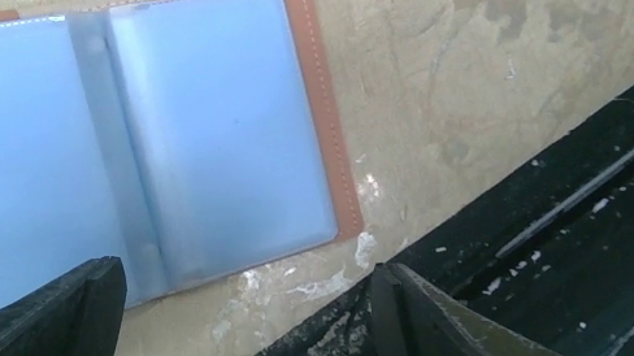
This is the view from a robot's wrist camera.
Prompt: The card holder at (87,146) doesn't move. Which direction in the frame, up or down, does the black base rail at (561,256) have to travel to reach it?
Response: up

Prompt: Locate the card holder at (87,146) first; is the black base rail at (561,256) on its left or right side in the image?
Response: right

